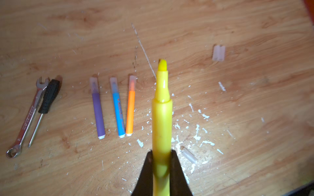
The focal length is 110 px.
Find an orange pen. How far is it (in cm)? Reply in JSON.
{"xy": [130, 112], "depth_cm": 26.0}
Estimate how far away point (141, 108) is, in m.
0.27
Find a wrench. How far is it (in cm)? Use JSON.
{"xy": [29, 119], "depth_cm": 24.1}
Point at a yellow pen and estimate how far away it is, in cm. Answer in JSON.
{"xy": [162, 110], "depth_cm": 7.5}
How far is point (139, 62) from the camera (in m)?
0.29
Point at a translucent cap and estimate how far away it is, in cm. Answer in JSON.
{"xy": [94, 85], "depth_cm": 26.1}
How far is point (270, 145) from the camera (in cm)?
29.6
